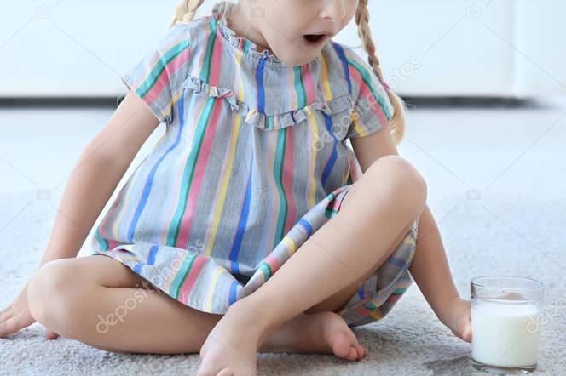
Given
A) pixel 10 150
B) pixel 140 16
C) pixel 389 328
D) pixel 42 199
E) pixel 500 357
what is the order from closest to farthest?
pixel 500 357 → pixel 389 328 → pixel 42 199 → pixel 10 150 → pixel 140 16

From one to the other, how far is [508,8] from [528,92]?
21 cm

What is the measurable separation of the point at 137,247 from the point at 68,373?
0.45 ft

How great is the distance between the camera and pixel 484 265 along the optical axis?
1186 mm

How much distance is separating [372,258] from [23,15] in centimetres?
167

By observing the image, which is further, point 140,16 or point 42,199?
point 140,16

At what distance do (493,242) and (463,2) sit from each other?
1.23m

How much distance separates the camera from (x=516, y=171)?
5.72 ft

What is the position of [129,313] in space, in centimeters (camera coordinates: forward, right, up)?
(88, -13, -11)

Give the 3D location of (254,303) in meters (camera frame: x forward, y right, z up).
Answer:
(0.85, -0.02, -0.10)

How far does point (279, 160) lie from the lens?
95 cm

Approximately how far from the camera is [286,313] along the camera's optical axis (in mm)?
865

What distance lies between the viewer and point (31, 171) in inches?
67.4

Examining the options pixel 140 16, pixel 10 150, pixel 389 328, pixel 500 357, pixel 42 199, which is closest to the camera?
pixel 500 357

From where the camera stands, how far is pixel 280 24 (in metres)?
0.93

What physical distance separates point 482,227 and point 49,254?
627 millimetres

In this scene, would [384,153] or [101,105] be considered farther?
[101,105]

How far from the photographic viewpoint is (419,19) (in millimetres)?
2406

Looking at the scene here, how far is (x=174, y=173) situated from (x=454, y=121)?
150 cm

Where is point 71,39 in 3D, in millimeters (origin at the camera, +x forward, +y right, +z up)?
(2377, -490, 344)

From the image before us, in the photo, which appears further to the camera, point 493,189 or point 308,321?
point 493,189

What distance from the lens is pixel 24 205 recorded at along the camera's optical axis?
148 centimetres

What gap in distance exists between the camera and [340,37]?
2.43 metres
